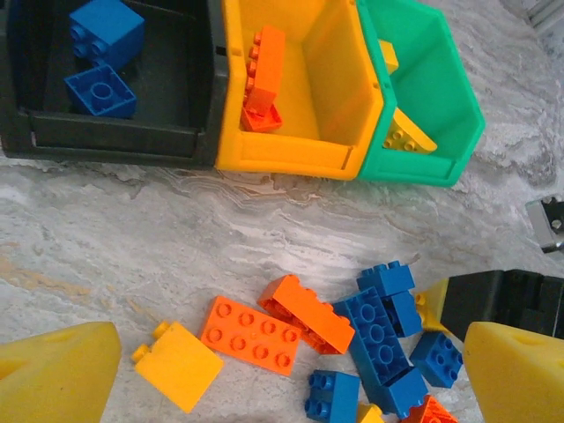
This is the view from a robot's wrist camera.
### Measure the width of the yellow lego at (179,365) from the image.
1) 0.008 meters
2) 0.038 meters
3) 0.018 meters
2) 0.038 meters

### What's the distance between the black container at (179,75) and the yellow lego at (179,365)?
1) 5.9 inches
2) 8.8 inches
2) 8.8 inches

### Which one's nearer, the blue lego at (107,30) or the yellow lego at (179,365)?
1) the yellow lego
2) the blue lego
1) the yellow lego

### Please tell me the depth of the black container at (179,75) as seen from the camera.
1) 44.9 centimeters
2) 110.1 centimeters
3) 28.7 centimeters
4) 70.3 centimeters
3) 28.7 centimeters

